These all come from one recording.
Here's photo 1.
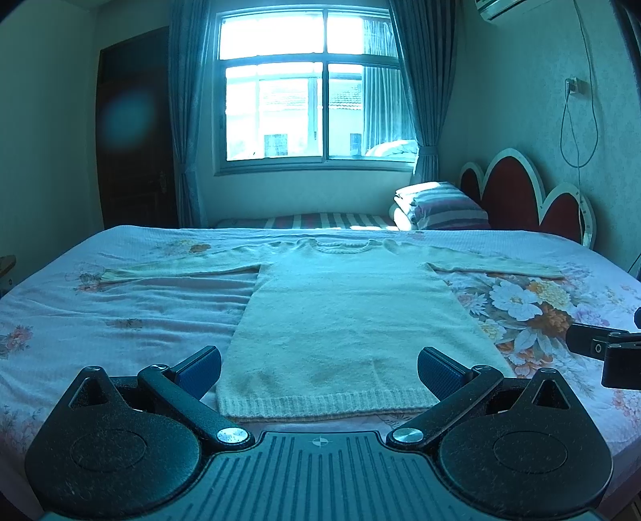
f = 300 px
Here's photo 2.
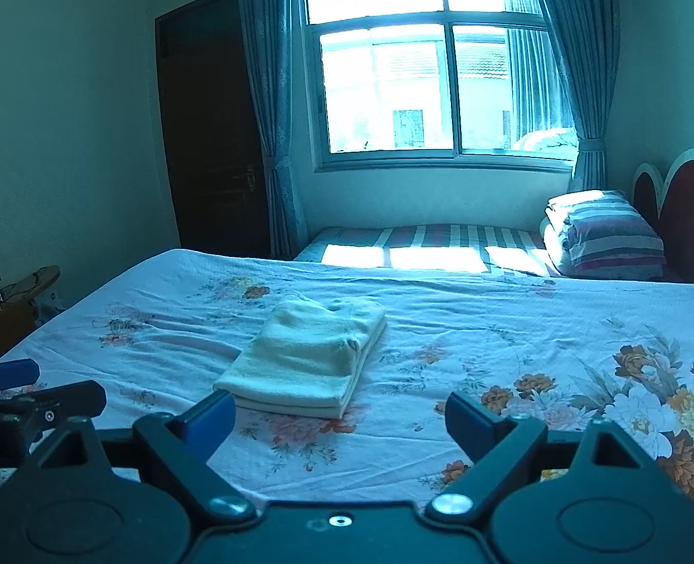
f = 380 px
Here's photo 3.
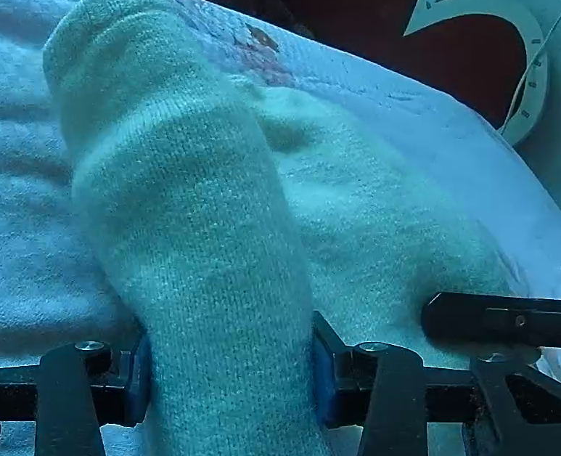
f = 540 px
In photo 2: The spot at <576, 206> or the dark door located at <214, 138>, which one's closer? spot at <576, 206>
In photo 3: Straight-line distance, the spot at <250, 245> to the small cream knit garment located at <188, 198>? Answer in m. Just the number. 0.02
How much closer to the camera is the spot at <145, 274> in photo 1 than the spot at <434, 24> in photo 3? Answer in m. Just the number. 0.64
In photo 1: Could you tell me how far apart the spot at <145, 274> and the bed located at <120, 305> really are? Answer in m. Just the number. 0.14
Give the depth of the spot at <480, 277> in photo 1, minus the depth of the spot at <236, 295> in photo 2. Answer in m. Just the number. -0.23
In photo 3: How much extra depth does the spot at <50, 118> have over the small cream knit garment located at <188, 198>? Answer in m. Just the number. 0.06
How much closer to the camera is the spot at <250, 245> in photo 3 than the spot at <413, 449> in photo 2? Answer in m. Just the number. 0.26
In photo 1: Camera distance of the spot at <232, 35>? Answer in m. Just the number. 1.79
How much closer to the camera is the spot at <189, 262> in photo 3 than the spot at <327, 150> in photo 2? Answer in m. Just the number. 2.22
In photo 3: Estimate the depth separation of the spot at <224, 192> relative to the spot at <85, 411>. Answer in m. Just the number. 0.05
